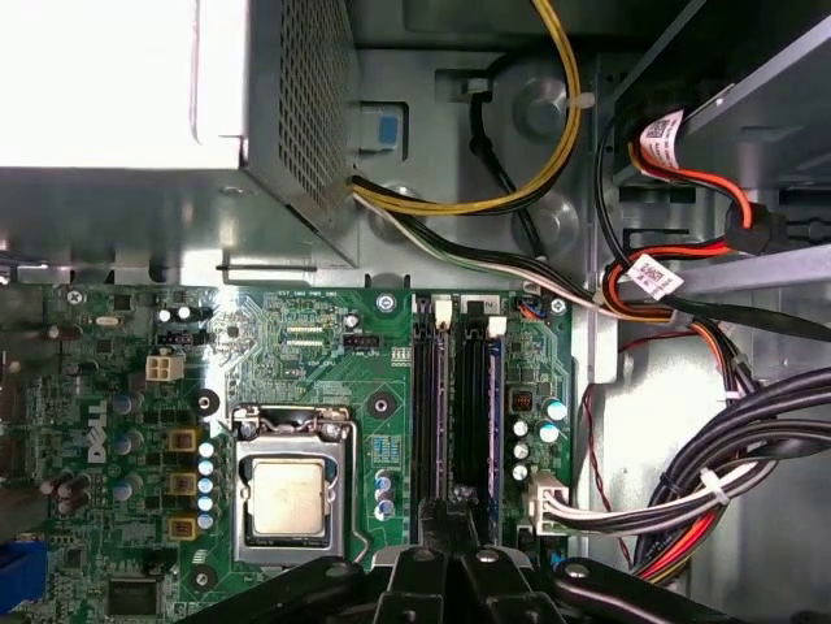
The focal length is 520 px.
Which way along the image's horizontal axis does the square silver processor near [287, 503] need to go to meet the green motherboard near [136, 399]? Pick left or right.
1. left
2. right
Answer:
1. left
Would the square silver processor turn out narrow enough for fingers spreading to 6.4cm?
1. Yes
2. No
Answer:
1. Yes
As seen in the frame, should the green motherboard near [136, 399] be carried up or down to reach the square silver processor?
1. up
2. down
Answer:
2. down
